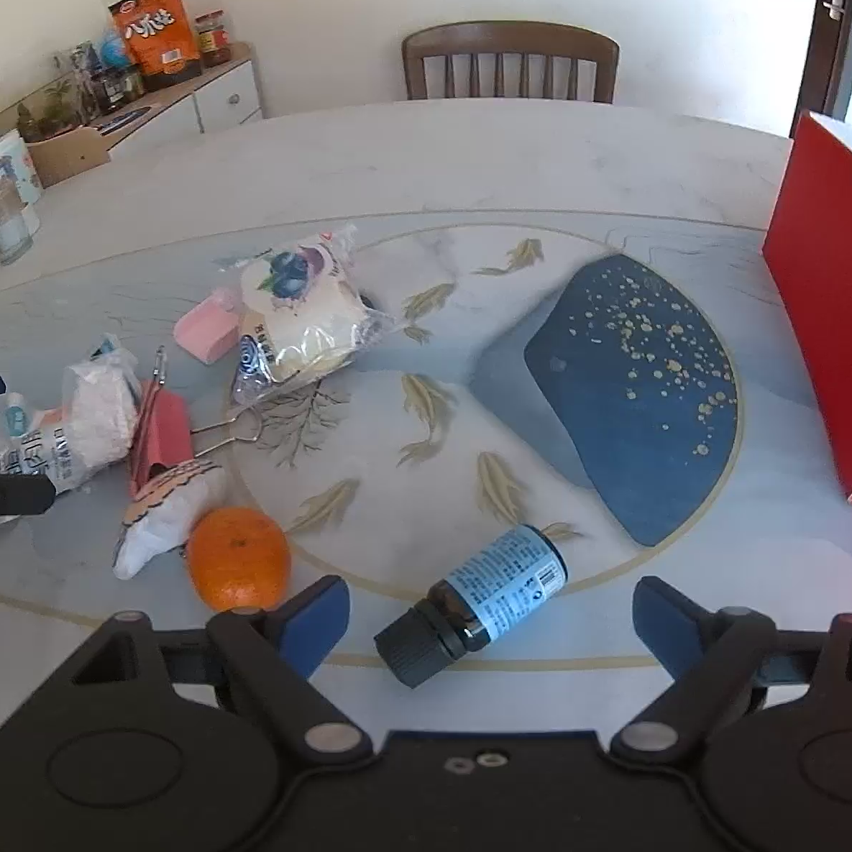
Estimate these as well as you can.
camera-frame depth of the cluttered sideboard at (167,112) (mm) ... 638
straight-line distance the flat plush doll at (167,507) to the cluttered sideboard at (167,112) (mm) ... 896
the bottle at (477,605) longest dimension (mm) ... 61
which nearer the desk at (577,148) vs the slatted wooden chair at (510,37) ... desk
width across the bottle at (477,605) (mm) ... 24
